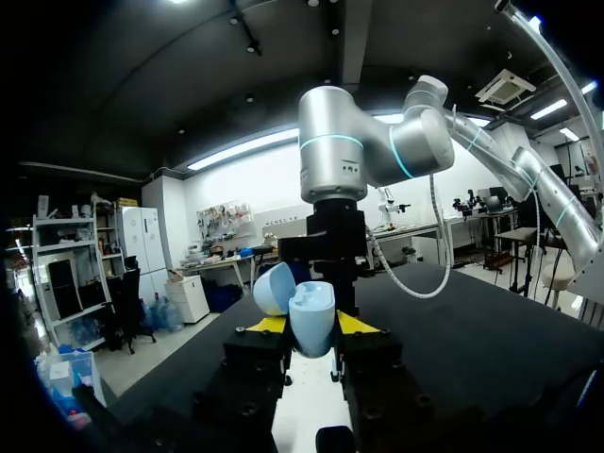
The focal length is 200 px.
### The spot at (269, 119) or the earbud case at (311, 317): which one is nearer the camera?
the earbud case at (311, 317)

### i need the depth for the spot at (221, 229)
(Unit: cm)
approximately 326.7 cm

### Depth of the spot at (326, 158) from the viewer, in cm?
approximately 24.0 cm

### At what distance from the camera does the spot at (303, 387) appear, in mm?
approximately 190 mm

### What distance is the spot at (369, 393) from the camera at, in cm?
approximately 5.4 cm

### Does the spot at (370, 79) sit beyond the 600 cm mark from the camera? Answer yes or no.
no

